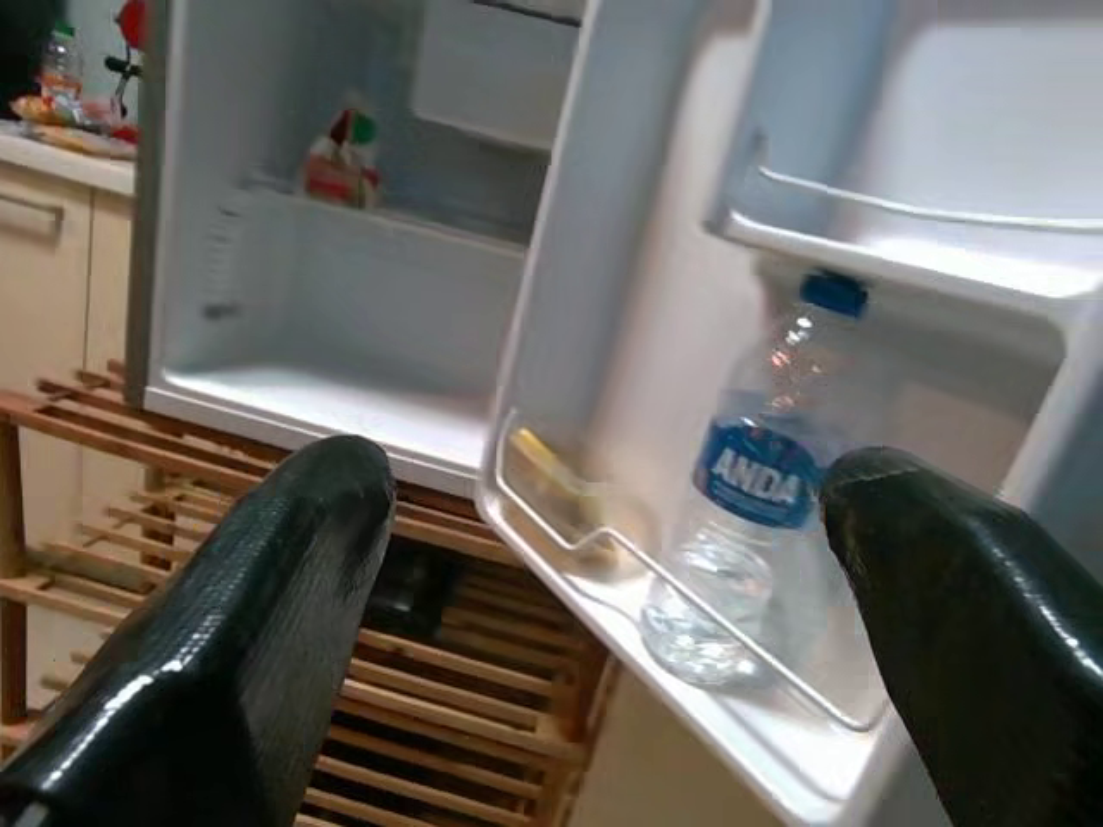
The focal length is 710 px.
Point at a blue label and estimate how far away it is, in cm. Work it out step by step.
Position in the image: (752, 472)
Edges: (744, 517), (773, 430)
Size in pixels = √((773 − 744)² + (517 − 430)²) = 92 px
Physical size ≈ 4.1 cm
Distance from the camera = focal length × physical size ÷ size in pixels = 710 × 4.1 ÷ 92 = 31.6 cm
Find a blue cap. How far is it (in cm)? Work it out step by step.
Position in the image: (840, 293)
Edges: (805, 282), (866, 302)
Size in pixels = √((866 − 805)² + (302 − 282)²) = 64 px
Physical size ≈ 2.6 cm
Distance from the camera = focal length × physical size ÷ size in pixels = 710 × 2.6 ÷ 64 = 28.8 cm
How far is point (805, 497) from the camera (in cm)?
30.3
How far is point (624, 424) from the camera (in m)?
0.448
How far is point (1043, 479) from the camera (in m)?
0.216
